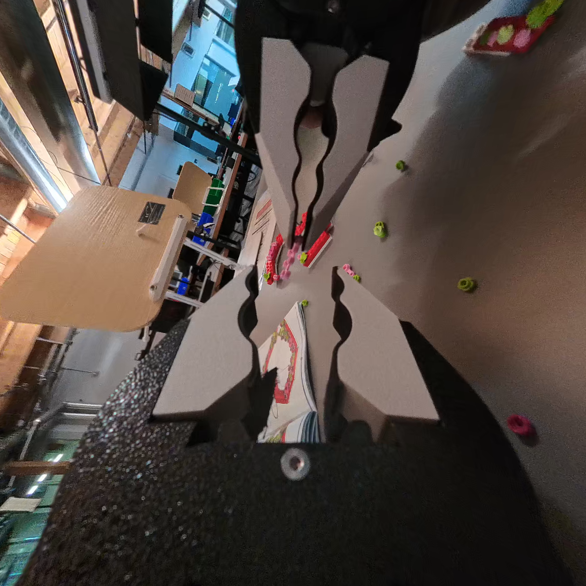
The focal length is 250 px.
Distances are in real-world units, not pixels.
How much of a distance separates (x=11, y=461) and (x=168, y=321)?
15.990 feet

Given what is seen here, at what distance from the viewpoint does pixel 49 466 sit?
4673 millimetres

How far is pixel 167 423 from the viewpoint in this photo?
0.199 feet

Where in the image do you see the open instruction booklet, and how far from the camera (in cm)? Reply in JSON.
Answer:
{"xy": [287, 364], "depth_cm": 27.2}

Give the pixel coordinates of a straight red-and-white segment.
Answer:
(318,245)

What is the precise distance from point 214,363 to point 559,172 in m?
0.17

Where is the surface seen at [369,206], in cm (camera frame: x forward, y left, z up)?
(23.7, -7.3, 8.4)

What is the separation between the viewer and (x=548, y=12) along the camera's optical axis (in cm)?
13.2

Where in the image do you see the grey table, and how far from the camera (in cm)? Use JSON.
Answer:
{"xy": [475, 206], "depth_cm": 14.6}

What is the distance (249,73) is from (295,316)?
21.9 centimetres

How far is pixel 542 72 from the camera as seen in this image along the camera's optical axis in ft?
0.44

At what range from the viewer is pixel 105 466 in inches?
2.06

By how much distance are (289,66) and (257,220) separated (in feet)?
1.68

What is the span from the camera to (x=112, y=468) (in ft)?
0.17

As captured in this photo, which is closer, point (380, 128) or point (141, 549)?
point (141, 549)

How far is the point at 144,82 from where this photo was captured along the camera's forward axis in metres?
0.62

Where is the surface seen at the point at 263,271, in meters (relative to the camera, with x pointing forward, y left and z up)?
(0.461, 0.055, 0.040)

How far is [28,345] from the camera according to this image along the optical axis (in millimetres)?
4847

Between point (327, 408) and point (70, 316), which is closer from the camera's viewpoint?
point (327, 408)

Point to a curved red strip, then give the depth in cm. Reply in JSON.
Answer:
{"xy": [273, 258], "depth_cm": 40.2}
